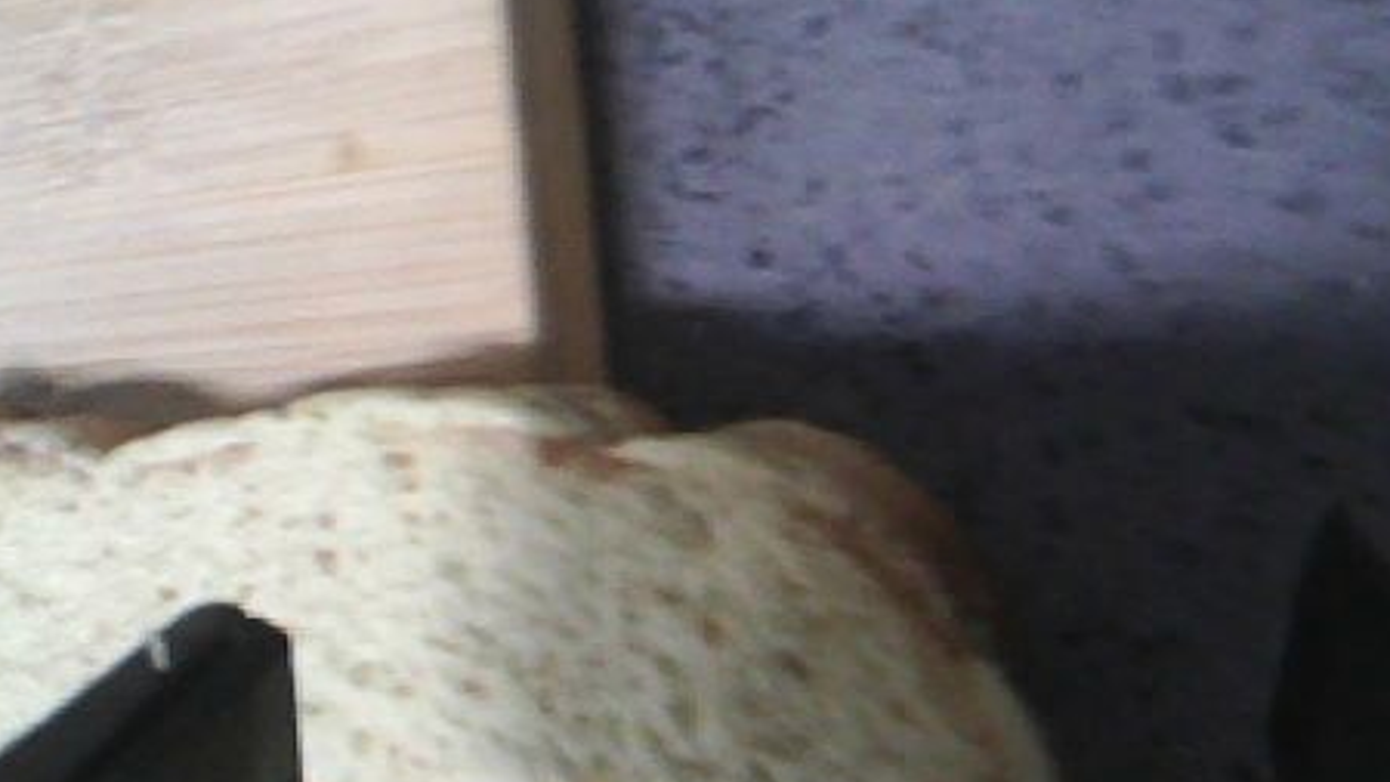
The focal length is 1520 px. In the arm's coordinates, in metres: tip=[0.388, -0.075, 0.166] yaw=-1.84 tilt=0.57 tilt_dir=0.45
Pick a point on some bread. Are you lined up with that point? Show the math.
Bread: at (678, 771)
Spot straight below the gripper: (888, 647)
Offset right in the picture ≈ -0.022 m
Offset up in the picture ≈ -0.012 m
Picture right, in the arm's axes = (cos(yaw), sin(yaw)) = (cos(-1.84), sin(-1.84)) = (-0.266, -0.964)
Picture up, in the arm's axes = (-sin(yaw), cos(yaw)) = (0.964, -0.266)
Move = offset right × picture right + offset up × picture up = -0.022 × (-0.266, -0.964) + (-0.012) × (0.964, -0.266) = (-0.006, 0.024) m
Target = tip + move = (0.388, -0.075) + (-0.006, 0.024) = (0.382, -0.051) m
Distance to move = √((-0.006)² + 0.024²) = 0.025 m
Lined up (within 0.02 m)? 0.025 ≥ 0.02, so no
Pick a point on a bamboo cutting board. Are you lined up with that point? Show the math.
Bamboo cutting board: at (205, 106)
Spot straight below the gripper: (888, 647)
Offset right in the picture ≈ -0.091 m
Offset up in the picture ≈ 0.061 m
Picture right, in the arm's axes = (cos(yaw), sin(yaw)) = (cos(-1.84), sin(-1.84)) = (-0.266, -0.964)
Picture up, in the arm's axes = (-sin(yaw), cos(yaw)) = (0.964, -0.266)
Move = offset right × picture right + offset up × picture up = -0.091 × (-0.266, -0.964) + 0.061 × (0.964, -0.266) = (0.083, 0.071) m
Target = tip + move = (0.388, -0.075) + (0.083, 0.071) = (0.471, -0.004) m
Distance to move = √(0.083² + 0.071²) = 0.109 m
Lined up (within 0.02 m)? 0.109 ≥ 0.02, so no
